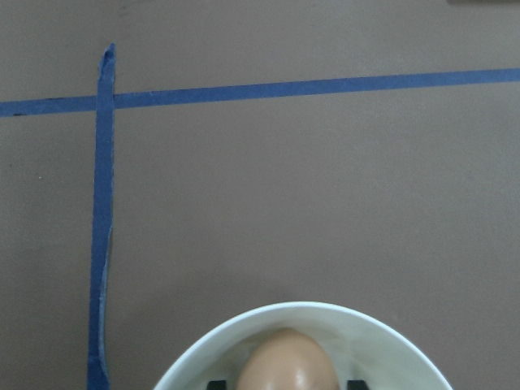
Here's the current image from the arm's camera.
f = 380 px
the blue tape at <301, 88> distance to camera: 231 mm
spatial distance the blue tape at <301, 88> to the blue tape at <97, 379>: 189 mm
